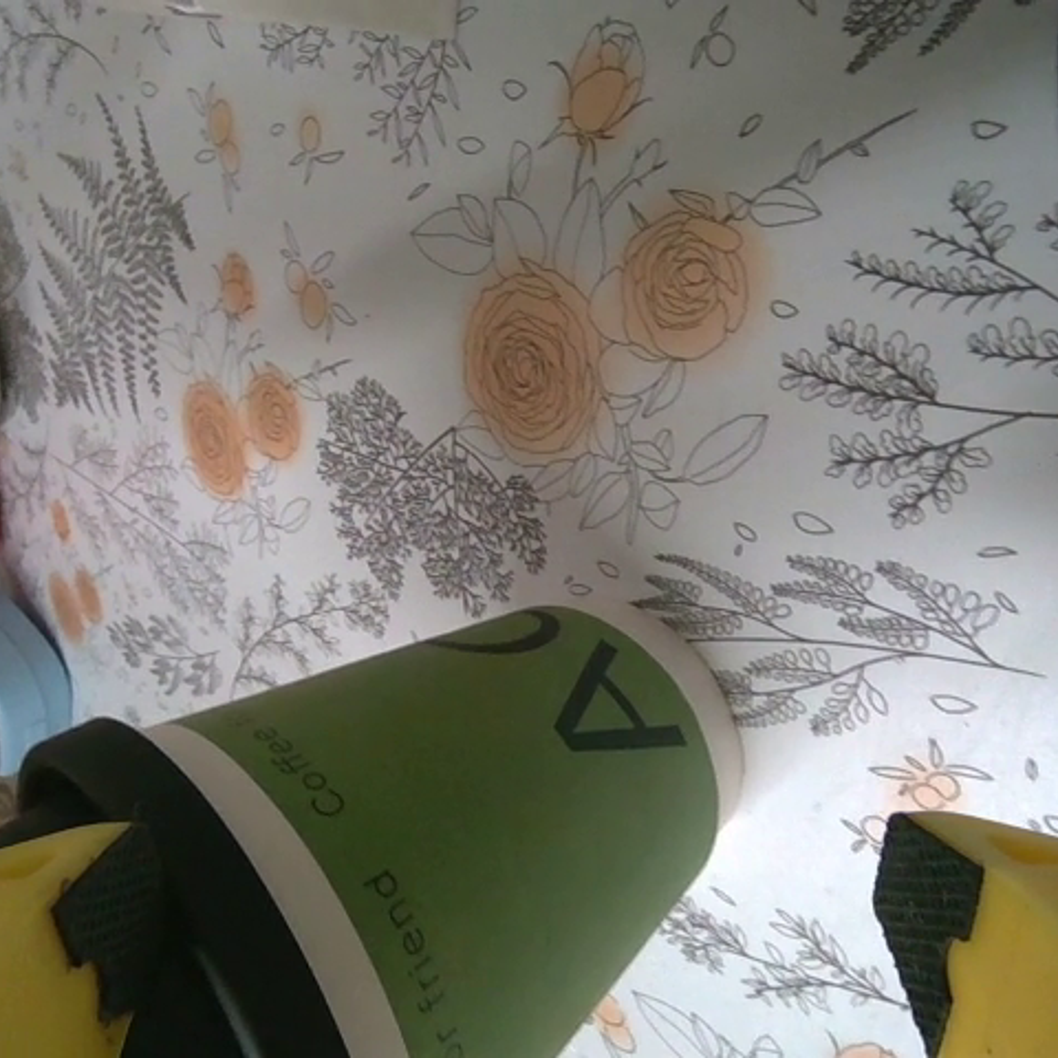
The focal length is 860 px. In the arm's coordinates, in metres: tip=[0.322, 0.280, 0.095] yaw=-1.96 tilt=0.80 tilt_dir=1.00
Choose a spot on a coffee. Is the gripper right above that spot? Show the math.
Coffee: pixel (459, 816)
Where the gripper would land: (854, 625)
Offset right in the picture ~ -0.021 m
Offset up in the picture ~ -0.011 m
Picture right, in the arm's axes = (cos(yaw), sin(yaw)) = (cos(-1.96), sin(-1.96)) = (-0.379, -0.925)
Picture up, in the arm's axes = (-sin(yaw), cos(yaw)) = (0.925, -0.379)
Move = offset right * picture right + offset up * picture up = -0.021 * (-0.379, -0.925) + (-0.011) * (0.925, -0.379) = (-0.002, 0.024) m
New position = tip + move = (0.322, 0.280) + (-0.002, 0.024) = (0.320, 0.304) m
Length of the move = sqrt((-0.002)**2 + 0.024**2) = 0.024 m
Lined up (within 0.02 m)? 0.024 >= 0.02, so no
